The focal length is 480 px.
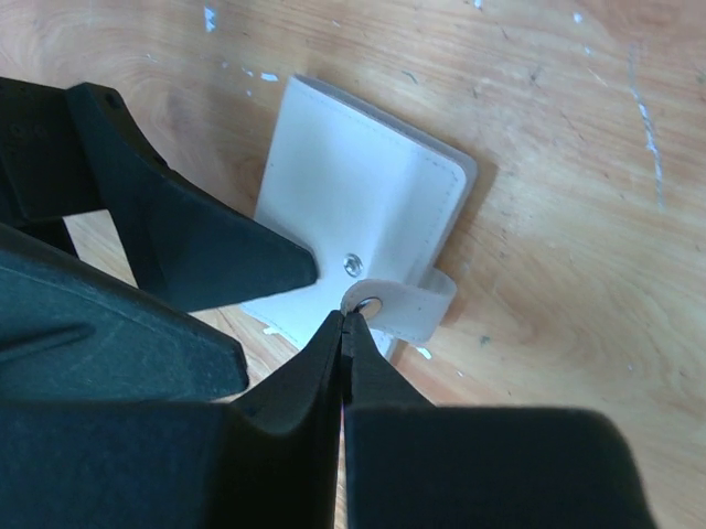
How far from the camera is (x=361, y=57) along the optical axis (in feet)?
0.54

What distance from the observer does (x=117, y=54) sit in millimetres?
246

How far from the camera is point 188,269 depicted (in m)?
0.20

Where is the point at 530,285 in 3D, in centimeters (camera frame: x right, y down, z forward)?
(5.7, 0.7, 15.1)

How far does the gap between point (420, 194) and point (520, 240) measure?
0.114 feet

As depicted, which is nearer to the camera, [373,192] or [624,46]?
[624,46]

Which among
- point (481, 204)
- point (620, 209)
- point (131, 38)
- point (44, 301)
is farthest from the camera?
point (131, 38)

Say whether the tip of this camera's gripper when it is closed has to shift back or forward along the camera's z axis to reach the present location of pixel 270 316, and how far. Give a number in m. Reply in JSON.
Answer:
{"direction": "forward", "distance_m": 0.064}

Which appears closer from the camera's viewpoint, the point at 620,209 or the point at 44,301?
the point at 44,301

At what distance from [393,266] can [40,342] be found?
10.4 cm

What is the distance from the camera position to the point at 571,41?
0.13m

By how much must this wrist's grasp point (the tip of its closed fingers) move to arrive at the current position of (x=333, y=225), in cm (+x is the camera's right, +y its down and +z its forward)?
(-0.5, -3.3, 2.7)

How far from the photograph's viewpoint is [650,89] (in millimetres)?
120

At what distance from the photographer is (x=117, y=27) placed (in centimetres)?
24.0

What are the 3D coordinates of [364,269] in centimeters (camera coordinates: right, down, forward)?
(0.4, 0.2, 17.2)

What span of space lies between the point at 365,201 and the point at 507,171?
48 millimetres

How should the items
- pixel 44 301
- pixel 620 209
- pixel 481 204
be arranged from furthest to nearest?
pixel 481 204 → pixel 620 209 → pixel 44 301

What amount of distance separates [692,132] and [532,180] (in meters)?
0.04

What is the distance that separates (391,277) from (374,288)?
0.02 meters

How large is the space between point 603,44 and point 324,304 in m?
0.13

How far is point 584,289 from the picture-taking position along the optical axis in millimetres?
142

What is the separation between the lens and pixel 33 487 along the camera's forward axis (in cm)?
3.1

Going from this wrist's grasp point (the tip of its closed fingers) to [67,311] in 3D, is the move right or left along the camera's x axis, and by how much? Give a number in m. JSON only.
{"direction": "left", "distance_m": 0.064}

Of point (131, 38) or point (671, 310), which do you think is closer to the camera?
point (671, 310)

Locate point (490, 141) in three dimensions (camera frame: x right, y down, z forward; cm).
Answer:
(4.3, -3.9, 14.7)

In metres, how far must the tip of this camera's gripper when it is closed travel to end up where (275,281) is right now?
0.05

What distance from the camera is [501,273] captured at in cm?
15.6
